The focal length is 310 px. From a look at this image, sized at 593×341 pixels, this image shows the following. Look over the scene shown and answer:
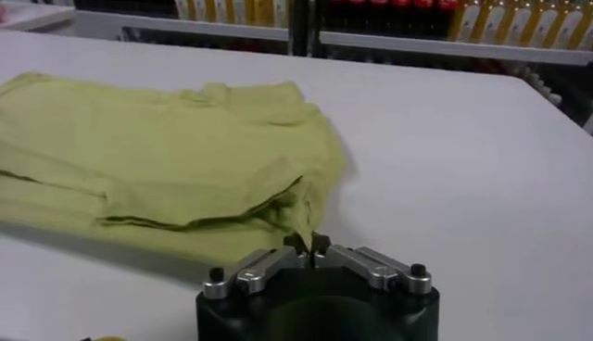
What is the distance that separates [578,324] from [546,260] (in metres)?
0.055

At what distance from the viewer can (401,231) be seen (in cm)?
28.4

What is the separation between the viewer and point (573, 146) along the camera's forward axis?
0.410 m

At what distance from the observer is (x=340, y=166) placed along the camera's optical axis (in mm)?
349

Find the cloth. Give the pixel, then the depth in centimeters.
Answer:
(158, 157), 34.5 centimeters

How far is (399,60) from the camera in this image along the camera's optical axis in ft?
4.020

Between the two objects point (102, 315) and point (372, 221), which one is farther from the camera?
point (372, 221)

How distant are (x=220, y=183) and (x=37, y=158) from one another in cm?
20.5

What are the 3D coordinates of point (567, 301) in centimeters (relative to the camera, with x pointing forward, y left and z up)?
(23.5, -20.6, -9.8)

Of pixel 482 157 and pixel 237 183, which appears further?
pixel 482 157

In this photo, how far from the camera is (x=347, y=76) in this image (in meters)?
0.565

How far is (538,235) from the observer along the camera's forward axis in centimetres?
28.6

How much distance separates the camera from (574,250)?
27.3 centimetres

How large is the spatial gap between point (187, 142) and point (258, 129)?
0.088 m

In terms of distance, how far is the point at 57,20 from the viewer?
2.896 feet

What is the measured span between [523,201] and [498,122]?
0.180 metres

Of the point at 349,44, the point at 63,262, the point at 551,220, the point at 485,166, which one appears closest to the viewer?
the point at 63,262

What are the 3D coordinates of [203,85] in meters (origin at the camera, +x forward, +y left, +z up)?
(0.469, 0.148, 0.135)
